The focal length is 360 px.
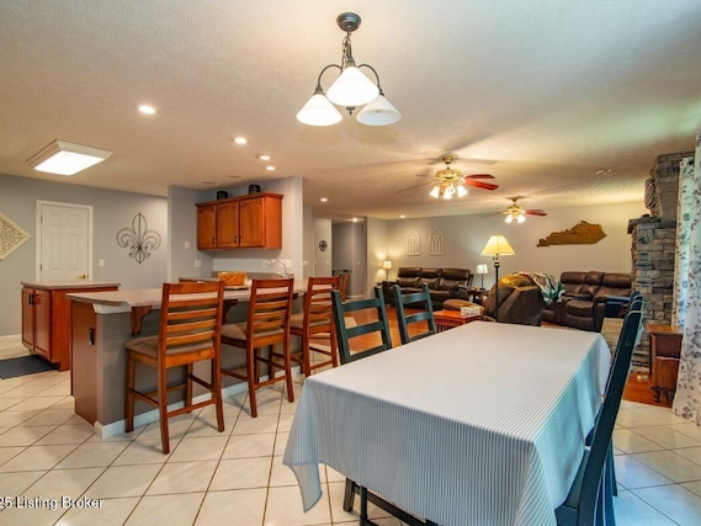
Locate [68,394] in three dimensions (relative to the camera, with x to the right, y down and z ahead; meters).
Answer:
(-2.41, 1.13, 3.18)

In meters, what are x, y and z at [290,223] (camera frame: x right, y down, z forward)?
(-0.80, -0.52, 4.89)

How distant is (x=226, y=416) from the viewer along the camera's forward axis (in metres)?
2.73

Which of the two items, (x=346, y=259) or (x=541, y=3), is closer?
(x=541, y=3)

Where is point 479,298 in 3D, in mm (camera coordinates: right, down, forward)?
(2719, 750, 7588)

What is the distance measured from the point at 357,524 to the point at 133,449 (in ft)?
4.96

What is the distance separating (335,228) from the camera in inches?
439

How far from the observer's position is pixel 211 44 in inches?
76.4

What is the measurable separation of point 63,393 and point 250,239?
2546 mm

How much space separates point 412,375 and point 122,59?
7.57ft

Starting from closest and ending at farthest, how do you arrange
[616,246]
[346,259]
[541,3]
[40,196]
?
[541,3] → [40,196] → [616,246] → [346,259]

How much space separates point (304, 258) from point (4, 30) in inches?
265

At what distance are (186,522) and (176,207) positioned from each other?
475cm

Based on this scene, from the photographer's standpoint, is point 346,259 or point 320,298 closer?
point 320,298

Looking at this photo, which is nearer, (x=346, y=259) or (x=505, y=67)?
(x=505, y=67)

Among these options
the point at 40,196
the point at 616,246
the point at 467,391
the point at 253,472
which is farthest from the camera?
the point at 616,246

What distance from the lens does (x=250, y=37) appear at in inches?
73.7

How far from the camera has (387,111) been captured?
5.68 ft

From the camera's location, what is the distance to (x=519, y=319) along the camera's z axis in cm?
464

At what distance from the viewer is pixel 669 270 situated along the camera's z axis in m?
3.72

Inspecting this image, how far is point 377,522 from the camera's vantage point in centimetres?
163

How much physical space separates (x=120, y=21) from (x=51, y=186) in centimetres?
494

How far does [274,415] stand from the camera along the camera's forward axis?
9.04 ft
